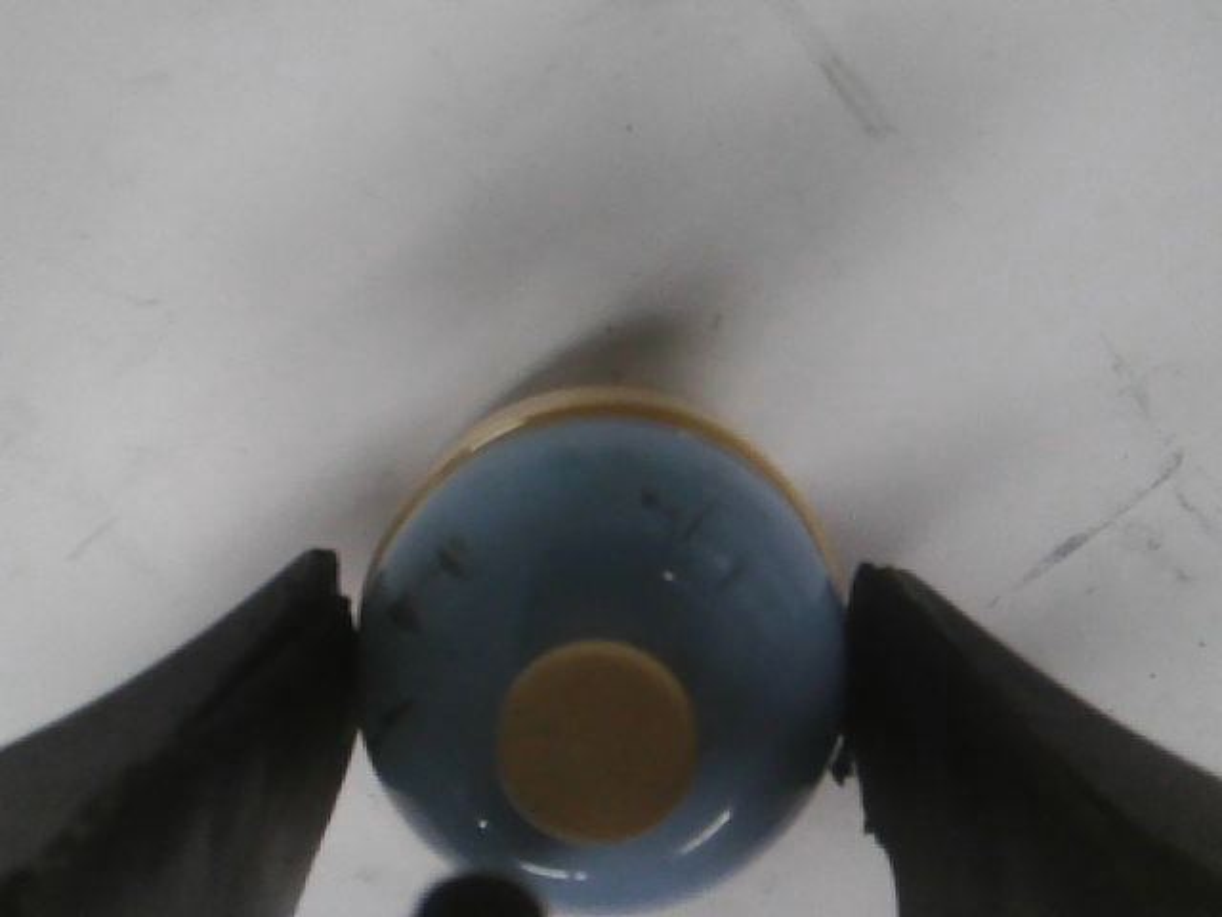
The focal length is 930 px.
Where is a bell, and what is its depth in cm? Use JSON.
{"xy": [602, 650], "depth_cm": 9.1}
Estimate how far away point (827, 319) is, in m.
0.16
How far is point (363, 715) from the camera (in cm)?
10.3
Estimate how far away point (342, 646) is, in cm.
10.9
